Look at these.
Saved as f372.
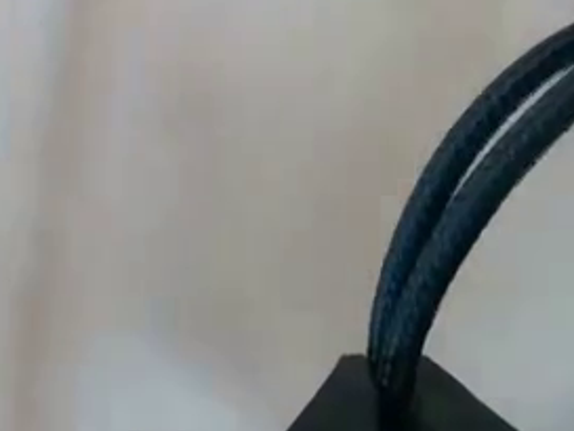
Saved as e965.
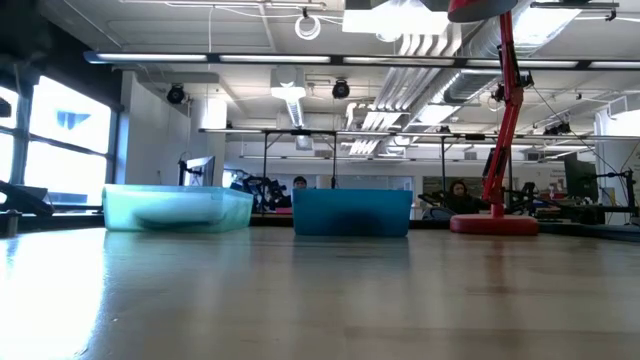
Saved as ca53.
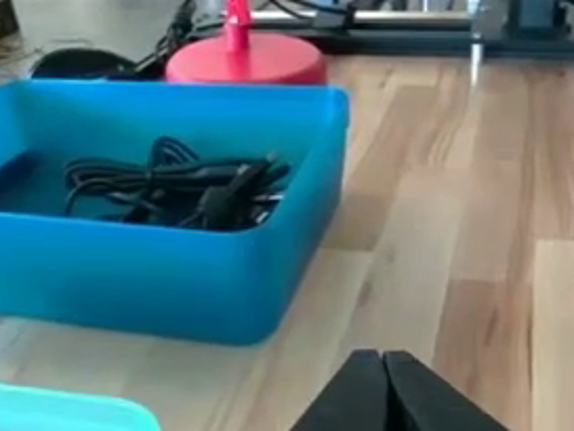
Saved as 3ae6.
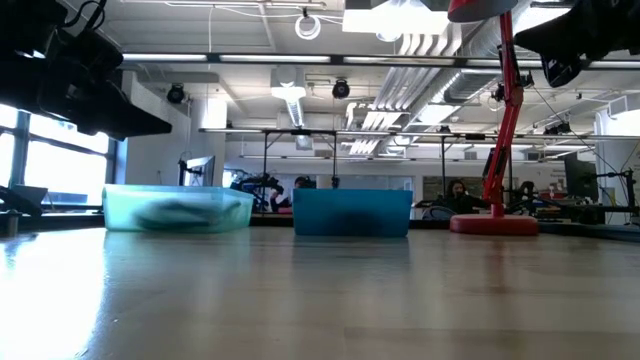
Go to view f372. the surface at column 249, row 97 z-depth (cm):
13.6
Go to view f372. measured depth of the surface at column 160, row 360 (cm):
14.1
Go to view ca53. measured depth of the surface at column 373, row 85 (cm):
65.2
